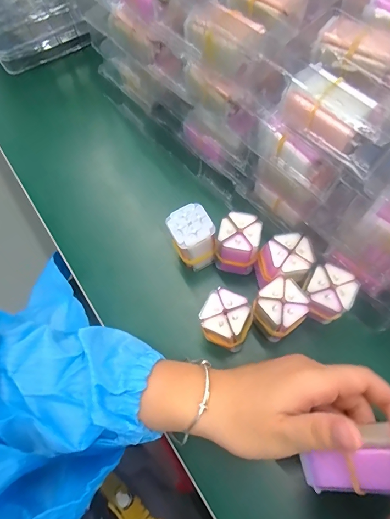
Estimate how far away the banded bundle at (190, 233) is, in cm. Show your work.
Endpoints: (179, 208), (207, 266)
True size ≈ 5.8 cm
Apparent size = √((207 − 179)² + (266 − 208)²) = 64 px
Focal length ≈ 360 px
Depth = focal length × true size ÷ apparent size = 360 × 5.8 ÷ 64 = 32.6 cm
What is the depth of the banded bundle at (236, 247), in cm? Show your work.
Endpoints: (238, 212), (238, 274)
True size ≈ 5.5 cm
Apparent size = 274 − 212 = 62 px
Depth = focal length × true size ÷ apparent size = 360 × 5.5 ÷ 62 = 31.9 cm
